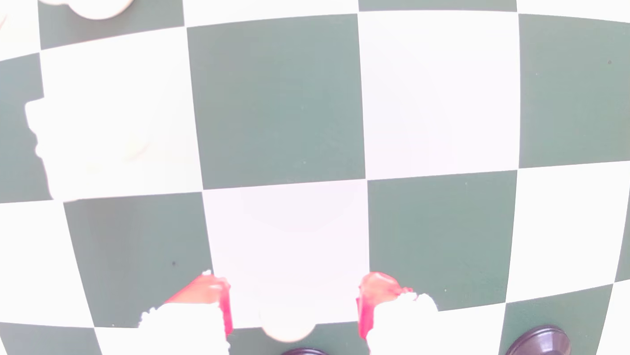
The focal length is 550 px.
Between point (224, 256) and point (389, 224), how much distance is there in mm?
40

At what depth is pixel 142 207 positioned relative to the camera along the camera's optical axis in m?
0.126

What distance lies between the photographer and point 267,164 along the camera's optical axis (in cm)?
12.4

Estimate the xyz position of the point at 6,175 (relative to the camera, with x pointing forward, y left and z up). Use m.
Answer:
(0.122, 0.080, 0.001)

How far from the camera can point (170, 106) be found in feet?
0.390

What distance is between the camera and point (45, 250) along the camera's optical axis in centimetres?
12.9

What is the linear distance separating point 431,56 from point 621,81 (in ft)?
0.177

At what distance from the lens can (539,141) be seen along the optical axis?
12.4 centimetres

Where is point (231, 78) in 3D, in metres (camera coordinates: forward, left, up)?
(0.117, 0.018, 0.021)

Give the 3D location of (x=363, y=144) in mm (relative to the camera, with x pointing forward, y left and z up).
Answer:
(123, -11, 7)

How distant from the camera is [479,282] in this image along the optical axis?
135 mm

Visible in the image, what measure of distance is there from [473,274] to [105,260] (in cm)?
9.4

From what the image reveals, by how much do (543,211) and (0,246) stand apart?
5.72 inches

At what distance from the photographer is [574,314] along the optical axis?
140 millimetres

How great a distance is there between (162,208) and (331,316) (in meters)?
0.050

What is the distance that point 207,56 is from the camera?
0.116m

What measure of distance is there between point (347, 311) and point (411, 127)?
0.049 meters

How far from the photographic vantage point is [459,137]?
12.3 cm
